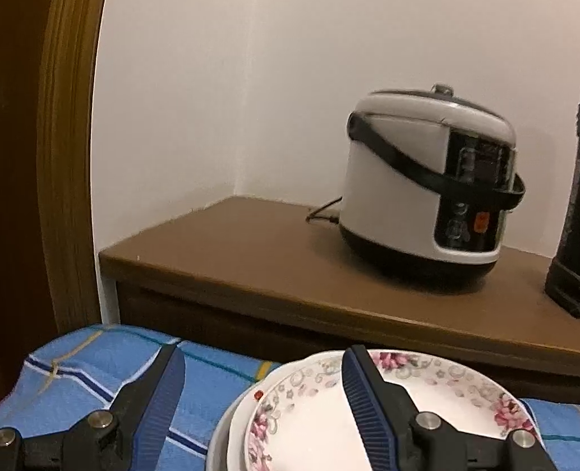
> what is distance of the point at [150, 258] to the camera
0.335 meters
> what is distance of the point at [298, 83] to the camera
0.624 meters
> what is distance of the point at [442, 127] to the camera
0.293 meters
